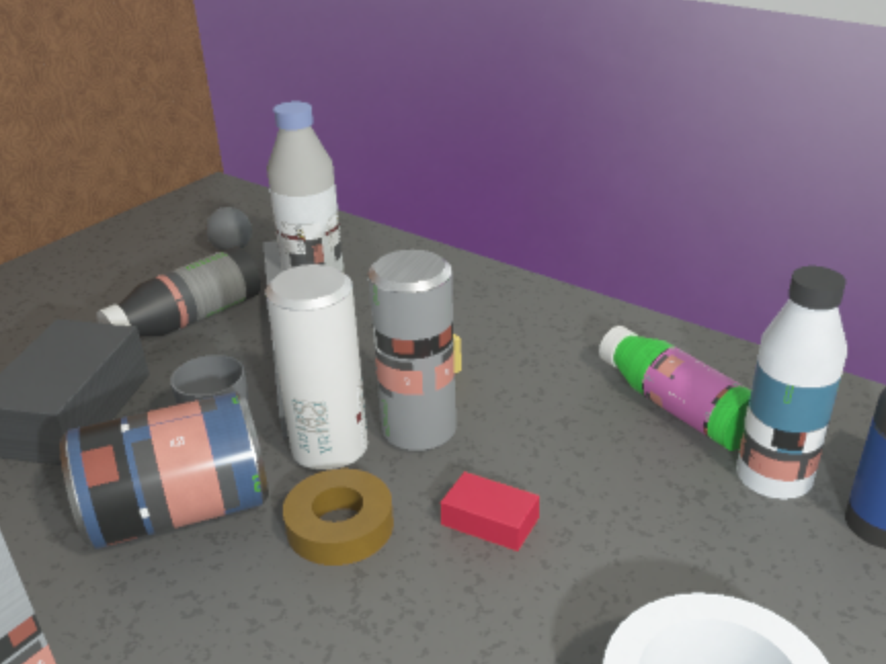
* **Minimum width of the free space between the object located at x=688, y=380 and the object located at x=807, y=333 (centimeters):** 0.7
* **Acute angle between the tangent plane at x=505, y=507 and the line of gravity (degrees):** 90
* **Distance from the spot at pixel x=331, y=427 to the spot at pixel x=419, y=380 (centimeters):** 6.5
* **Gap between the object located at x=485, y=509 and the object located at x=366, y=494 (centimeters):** 3.0
